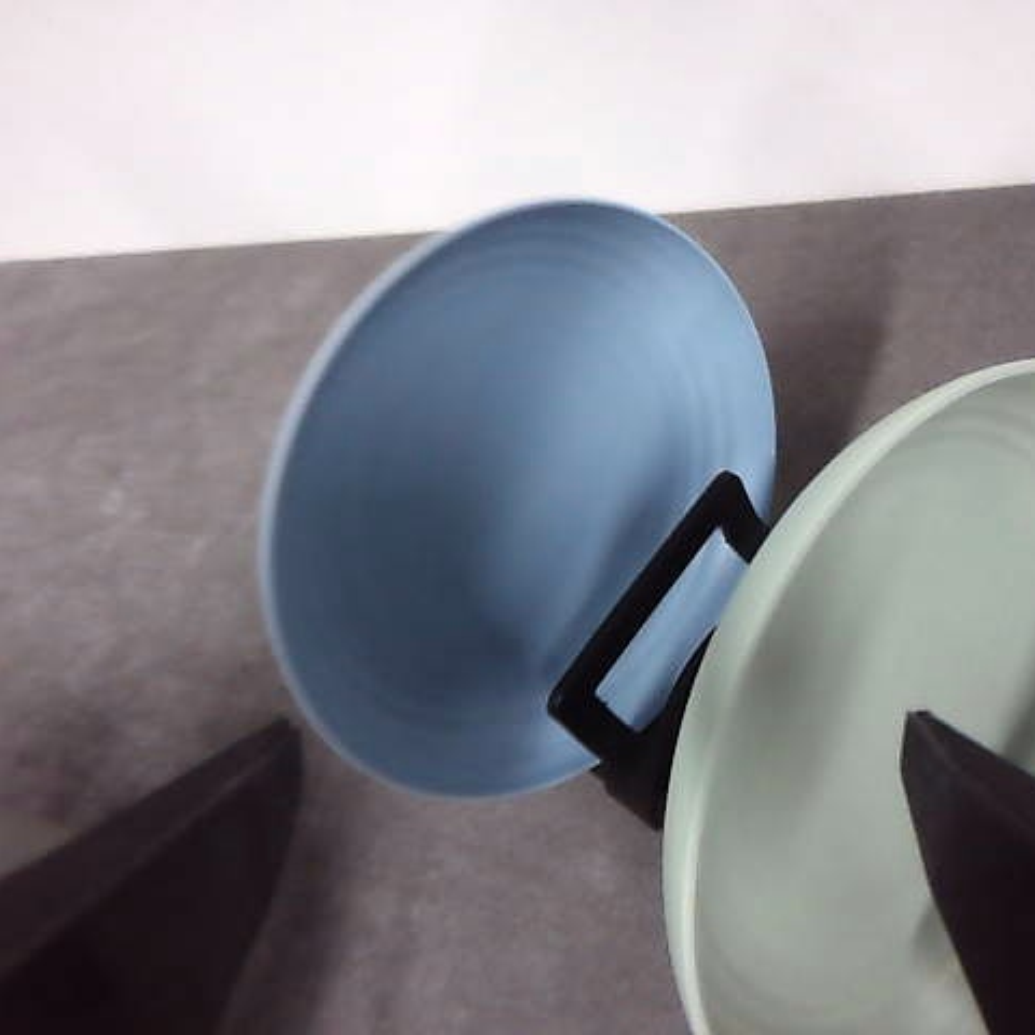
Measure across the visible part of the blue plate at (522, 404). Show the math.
True size ≈ 19.5 cm
Edges: (328, 740), (679, 230)
Size in the image = sqrt((679 - 328)^2 + (740 - 230)^2) = 619 px
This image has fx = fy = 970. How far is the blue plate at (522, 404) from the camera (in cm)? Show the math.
Distance from the camera = focal length * true size / size in the image = 970 * 19.5 / 619 = 30.6 cm
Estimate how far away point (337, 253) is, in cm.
62.7
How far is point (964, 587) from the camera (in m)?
0.266
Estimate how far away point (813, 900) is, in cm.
25.0
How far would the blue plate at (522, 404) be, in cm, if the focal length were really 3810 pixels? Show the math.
Distance from the camera = focal length * true size / size in the image = 3810 * 19.5 / 619 = 120.0 cm
